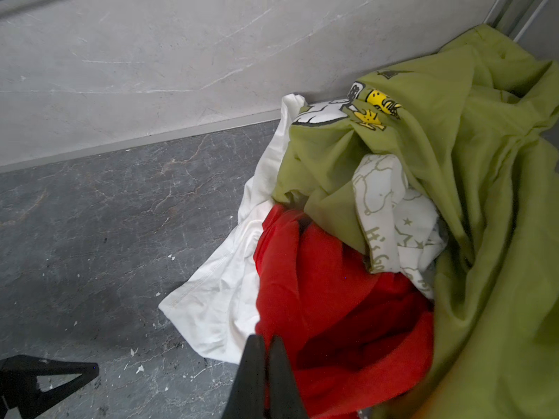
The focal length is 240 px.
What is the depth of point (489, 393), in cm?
16.5
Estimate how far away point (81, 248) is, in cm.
40.7
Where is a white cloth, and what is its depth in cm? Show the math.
Location: (397, 213)
Endpoints: (385, 155), (414, 285)
Apparent size = sqrt((414 - 385)**2 + (285 - 155)**2) = 133 px
True size ~ 10.9 cm
Distance from the camera = focal length * true size / apparent size = 240 * 10.9 / 133 = 19.7 cm
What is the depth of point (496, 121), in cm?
21.4
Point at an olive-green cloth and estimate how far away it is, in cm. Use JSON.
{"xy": [458, 109], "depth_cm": 21.2}
